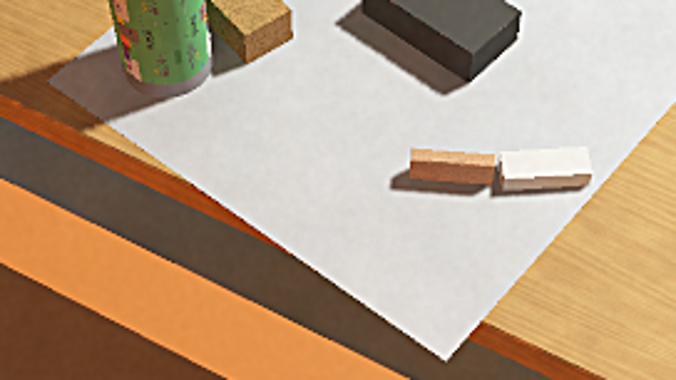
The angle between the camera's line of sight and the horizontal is 54°.
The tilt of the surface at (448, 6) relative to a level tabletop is 0°.
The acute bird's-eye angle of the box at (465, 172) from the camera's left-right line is 6°.
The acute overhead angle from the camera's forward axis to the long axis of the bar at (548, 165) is 86°.
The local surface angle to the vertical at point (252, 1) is 90°.
